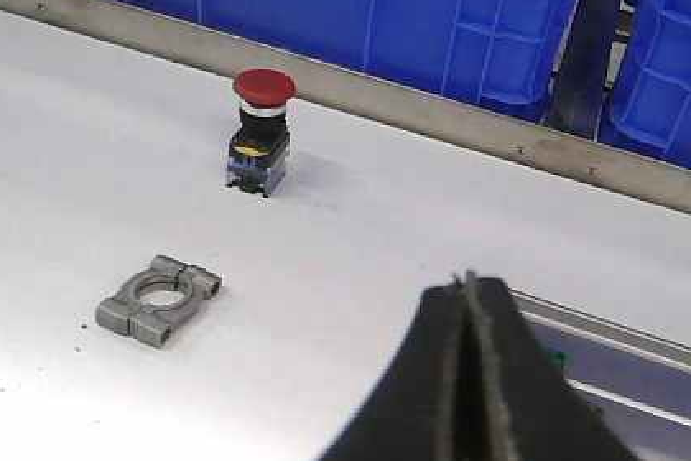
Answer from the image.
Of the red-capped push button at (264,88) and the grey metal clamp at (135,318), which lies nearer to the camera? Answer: grey metal clamp
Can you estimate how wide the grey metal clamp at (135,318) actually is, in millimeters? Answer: 51
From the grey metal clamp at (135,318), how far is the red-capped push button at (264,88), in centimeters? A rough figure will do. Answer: 16
